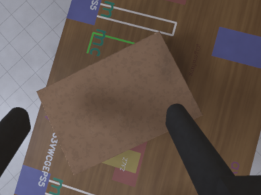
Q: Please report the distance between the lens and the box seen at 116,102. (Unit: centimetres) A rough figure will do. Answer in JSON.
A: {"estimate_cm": 19}
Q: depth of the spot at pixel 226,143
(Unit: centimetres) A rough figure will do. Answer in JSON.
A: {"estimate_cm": 24}
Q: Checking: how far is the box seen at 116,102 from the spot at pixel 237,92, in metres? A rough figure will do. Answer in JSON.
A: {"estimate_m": 0.15}
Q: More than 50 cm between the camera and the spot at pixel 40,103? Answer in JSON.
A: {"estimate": false}
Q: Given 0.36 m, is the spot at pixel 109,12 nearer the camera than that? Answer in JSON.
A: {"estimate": true}
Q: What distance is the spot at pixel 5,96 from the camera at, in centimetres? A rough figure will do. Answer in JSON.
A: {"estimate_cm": 23}
